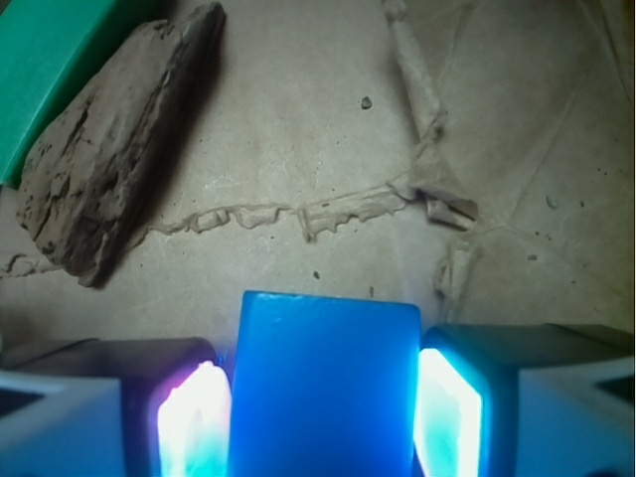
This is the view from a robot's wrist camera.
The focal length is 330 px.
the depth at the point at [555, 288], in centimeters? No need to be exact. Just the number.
6
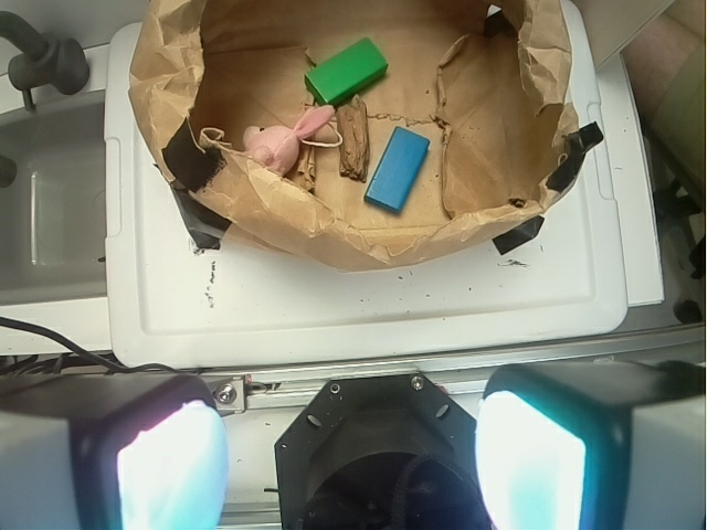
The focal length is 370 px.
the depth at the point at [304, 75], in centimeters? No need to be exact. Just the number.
29
